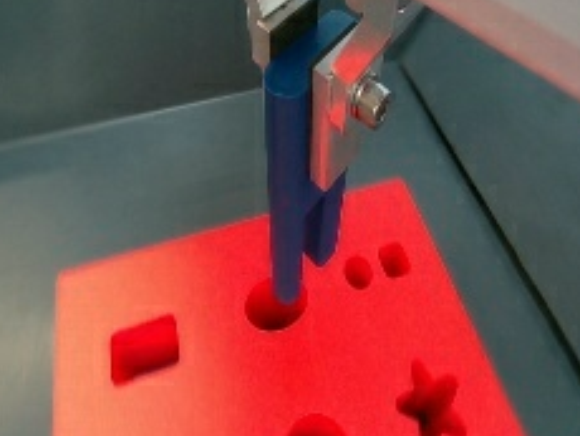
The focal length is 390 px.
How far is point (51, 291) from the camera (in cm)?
27.8
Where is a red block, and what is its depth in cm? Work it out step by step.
Pixel: (177, 399)
Edge pixels: (56, 364), (490, 364)
Span in the image = 490 - 56 = 434 px
Real span ~ 23.7 cm
Distance = focal length * real span / span in the image = 390 * 23.7 / 434 = 21.3 cm
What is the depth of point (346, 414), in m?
0.204
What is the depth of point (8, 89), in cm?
31.5
